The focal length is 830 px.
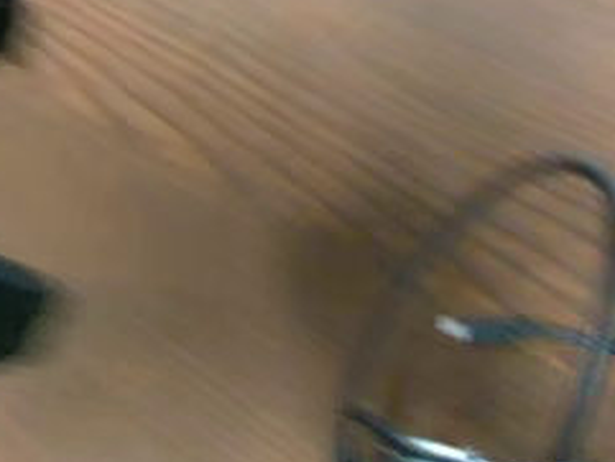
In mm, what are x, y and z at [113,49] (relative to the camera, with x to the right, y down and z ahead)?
(-111, -103, 478)

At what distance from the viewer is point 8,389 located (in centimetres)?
35.4

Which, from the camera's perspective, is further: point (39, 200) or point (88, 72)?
point (88, 72)

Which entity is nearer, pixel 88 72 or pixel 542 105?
pixel 542 105

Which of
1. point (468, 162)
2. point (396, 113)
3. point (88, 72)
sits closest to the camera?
point (468, 162)

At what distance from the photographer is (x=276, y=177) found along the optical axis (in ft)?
1.310

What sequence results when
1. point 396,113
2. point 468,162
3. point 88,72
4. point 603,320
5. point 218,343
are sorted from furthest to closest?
point 88,72, point 396,113, point 468,162, point 218,343, point 603,320

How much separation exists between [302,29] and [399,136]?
0.099 meters

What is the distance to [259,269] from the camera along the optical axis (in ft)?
1.211

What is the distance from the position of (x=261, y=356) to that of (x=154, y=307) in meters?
0.057

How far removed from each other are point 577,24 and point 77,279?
27.6cm

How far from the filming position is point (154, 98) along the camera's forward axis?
0.447 metres

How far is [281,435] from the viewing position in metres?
0.320

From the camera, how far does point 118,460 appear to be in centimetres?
32.5

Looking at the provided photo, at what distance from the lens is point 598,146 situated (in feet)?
1.234

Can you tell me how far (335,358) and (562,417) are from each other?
0.296ft

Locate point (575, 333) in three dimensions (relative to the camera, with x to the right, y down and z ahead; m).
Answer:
(0.104, 0.040, 0.324)

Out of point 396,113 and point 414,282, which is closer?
point 414,282

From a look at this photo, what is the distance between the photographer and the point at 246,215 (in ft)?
1.274

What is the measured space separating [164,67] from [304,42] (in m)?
0.079

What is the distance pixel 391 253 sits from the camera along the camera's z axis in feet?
1.185

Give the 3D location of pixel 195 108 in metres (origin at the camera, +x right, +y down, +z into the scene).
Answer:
(-0.059, -0.064, 0.437)

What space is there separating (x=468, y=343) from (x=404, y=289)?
36 mm
